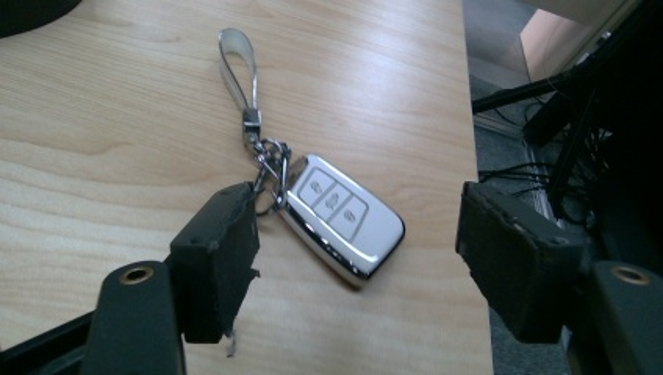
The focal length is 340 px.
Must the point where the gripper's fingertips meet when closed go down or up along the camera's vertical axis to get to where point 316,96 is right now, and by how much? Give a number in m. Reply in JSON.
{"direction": "up", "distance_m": 0.067}

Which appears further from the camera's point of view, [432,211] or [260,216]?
[432,211]

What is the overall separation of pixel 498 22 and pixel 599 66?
1058 millimetres

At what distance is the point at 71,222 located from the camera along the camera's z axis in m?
0.146

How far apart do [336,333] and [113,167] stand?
0.433 feet

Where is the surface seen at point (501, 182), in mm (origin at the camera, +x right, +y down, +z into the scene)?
(582, -17, 1159)

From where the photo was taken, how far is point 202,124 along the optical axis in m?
0.192

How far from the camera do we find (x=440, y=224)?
0.186m

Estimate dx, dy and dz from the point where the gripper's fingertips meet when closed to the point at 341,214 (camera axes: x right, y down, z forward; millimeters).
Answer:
(-4, 6, 46)

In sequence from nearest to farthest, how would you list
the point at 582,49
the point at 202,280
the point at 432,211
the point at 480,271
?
the point at 202,280
the point at 480,271
the point at 432,211
the point at 582,49

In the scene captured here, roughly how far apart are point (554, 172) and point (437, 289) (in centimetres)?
121.2

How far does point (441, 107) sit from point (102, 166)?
0.215 m

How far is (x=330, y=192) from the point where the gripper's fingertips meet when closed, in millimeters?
53

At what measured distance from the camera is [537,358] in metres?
0.830

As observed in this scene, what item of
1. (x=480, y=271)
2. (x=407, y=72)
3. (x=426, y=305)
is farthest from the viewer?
(x=407, y=72)

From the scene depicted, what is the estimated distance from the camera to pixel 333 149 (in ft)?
0.663

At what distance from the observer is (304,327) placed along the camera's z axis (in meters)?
0.141

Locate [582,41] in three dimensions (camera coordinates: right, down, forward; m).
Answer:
(0.996, -0.577, 1.334)

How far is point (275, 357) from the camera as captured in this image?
133mm

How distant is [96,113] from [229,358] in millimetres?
146

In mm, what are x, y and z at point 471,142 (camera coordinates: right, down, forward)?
(96, -30, 233)

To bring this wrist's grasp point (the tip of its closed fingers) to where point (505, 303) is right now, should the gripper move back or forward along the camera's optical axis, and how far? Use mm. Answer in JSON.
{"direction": "back", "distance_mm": 36}

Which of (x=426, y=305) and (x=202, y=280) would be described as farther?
(x=426, y=305)

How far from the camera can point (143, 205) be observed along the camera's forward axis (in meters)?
0.157

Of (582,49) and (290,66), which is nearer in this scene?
(290,66)

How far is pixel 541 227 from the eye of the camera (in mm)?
71

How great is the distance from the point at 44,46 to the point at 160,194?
0.429ft
